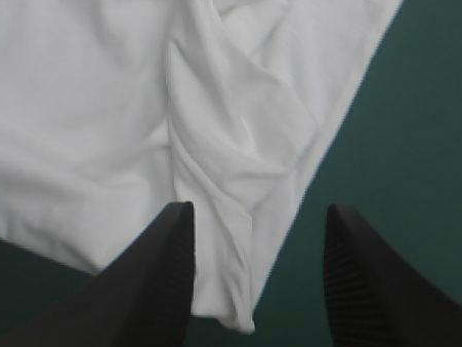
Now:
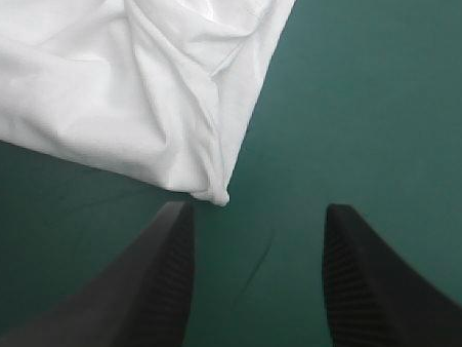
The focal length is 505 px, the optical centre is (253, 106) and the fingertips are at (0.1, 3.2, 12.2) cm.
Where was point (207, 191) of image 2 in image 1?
[234, 321]
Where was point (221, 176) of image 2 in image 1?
[249, 307]
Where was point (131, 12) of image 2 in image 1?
[175, 147]
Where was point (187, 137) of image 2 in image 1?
[218, 267]
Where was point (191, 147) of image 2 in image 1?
[221, 277]
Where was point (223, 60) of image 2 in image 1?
[260, 194]
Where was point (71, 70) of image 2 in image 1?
[111, 199]
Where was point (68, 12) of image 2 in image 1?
[114, 139]
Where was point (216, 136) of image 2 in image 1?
[247, 269]
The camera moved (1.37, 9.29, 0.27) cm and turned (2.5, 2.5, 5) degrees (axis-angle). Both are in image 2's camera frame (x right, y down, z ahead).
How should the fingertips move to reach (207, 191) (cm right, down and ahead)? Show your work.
Match in image 1: (234, 321)
Lens distortion: small
Corrected for the turn = (234, 321) rotated by (-2.5, -2.5, -5) degrees = (232, 350)
Parallax in y = 350 - 191 = 159 px
Pixels from centre = 350 - 106 = 244 px
Depth = (focal length × move down - pixels from centre × move ahead) / parallax = (505 × 9.29 - 244 × 0.27) / 159 = (4691.45 - 65.88) / 159 = 4625.57 / 159 = 29.1 cm
Right of the camera = (x - centre x) × depth / focal length = (207 - 253) × 29.1 / 505 = -2.7 cm
Down from the camera = (y - centre y) × depth / focal length = (191 - 106) × 29.1 / 505 = 4.9 cm
From the fingertips = (right, down, depth) - fingertips = (-2.7, 4.9, 29.1) - (0.1, 3.2, 12.2) = (-2.8, 1.7, 16.9) cm
If I closed now, would that point be between the fingertips? no
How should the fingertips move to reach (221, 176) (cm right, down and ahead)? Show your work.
Match in image 1: (249, 307)
Lens distortion: small
Corrected for the turn = (249, 307) rotated by (-2.5, -2.5, -5) degrees = (246, 334)
Parallax in y = 334 - 176 = 158 px
Pixels from centre = 334 - 106 = 228 px
Depth = (focal length × move down - pixels from centre × move ahead) / parallax = (505 × 9.29 - 228 × 0.27) / 158 = (4691.45 - 61.56) / 158 = 4629.89 / 158 = 29.3 cm
Right of the camera = (x - centre x) × depth / focal length = (221 - 253) × 29.3 / 505 = -1.9 cm
Down from the camera = (y - centre y) × depth / focal length = (176 - 106) × 29.3 / 505 = 4.1 cm
From the fingertips = (right, down, depth) - fingertips = (-1.9, 4.1, 29.3) - (0.1, 3.2, 12.2) = (-2.0, 0.9, 17.1) cm
If I closed now, would that point be between the fingertips? no
